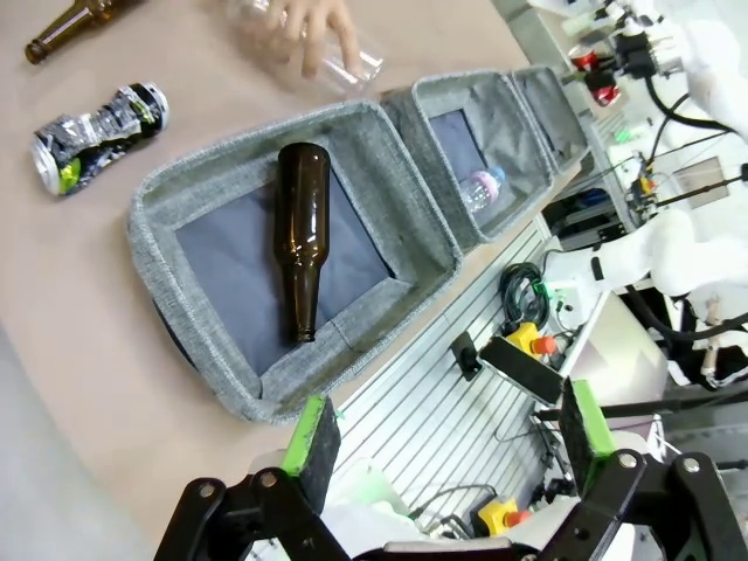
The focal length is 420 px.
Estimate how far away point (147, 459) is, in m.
0.31
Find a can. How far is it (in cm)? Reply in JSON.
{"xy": [74, 146], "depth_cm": 27.4}
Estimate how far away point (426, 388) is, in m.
0.71
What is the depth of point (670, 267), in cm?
71.1
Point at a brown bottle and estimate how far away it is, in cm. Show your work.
Position in the image: (302, 189)
Opposite edges: (297, 341), (304, 143)
Size in the image = sqrt((304 - 297)**2 + (341 - 143)**2) = 198 px
Actual size ~ 19.6 cm
Distance = focal length * actual size / size in the image = 420 * 19.6 / 198 = 41.6 cm
